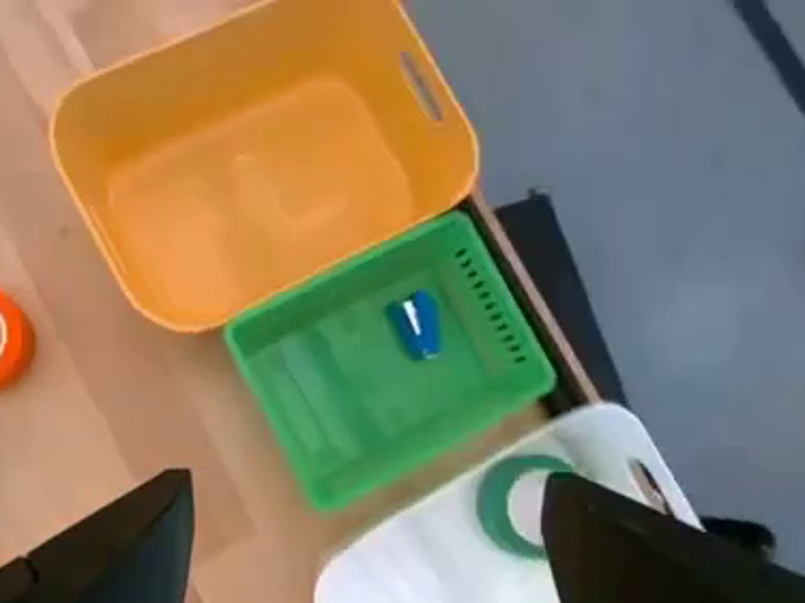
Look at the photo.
How far to go forward till I'm level with the green tape roll at pixel (x=518, y=505)?
~257mm
left or right of the jaws: the green tape roll at pixel (x=518, y=505)
right
